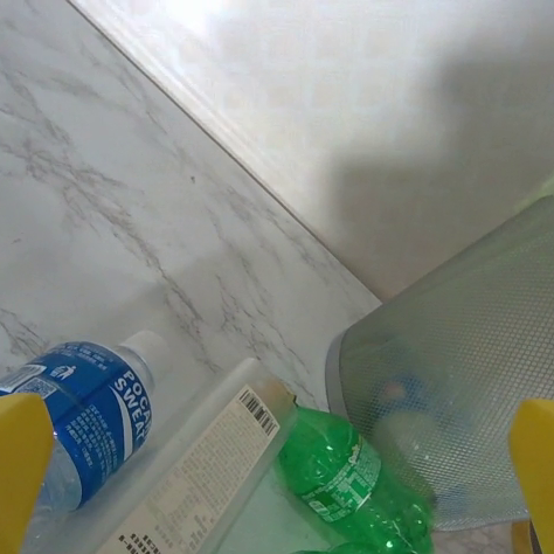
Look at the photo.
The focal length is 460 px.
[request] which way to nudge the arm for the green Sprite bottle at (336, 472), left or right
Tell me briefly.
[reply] Right!
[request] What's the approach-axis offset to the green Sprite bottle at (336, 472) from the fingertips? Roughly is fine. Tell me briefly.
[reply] The green Sprite bottle at (336, 472): 13 centimeters.
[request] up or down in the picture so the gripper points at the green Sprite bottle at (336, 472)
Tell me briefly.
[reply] Down in the wrist-cam view.
